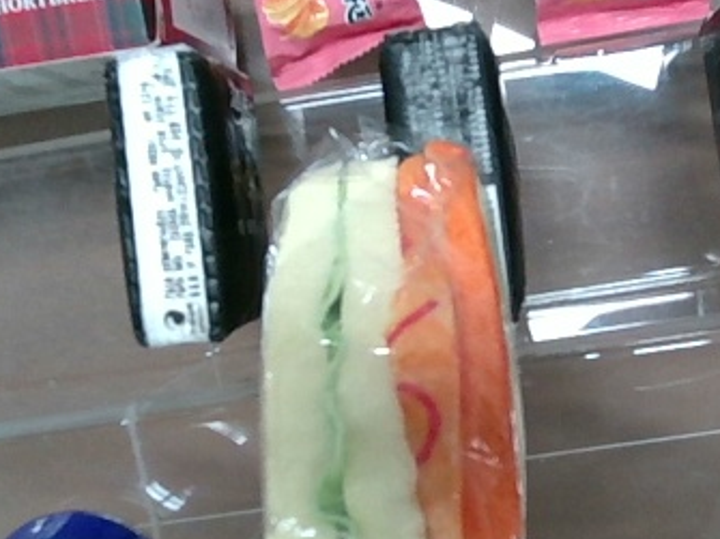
Q: Compute the depth of the surface at <274, 84> in camera coordinates. Reply in plain English.
A: Depth: 33.0 cm.
Q: What depth would a depth sensor at the camera report for the black cartons at <450, 114>? Reply in plain English.
A: Its depth is about 20.3 cm.
Q: Please give distance of the surface at <274, 84> from the black cartons at <450, 114>. Reply in plain English.
A: About 14.2 cm, straight-line.
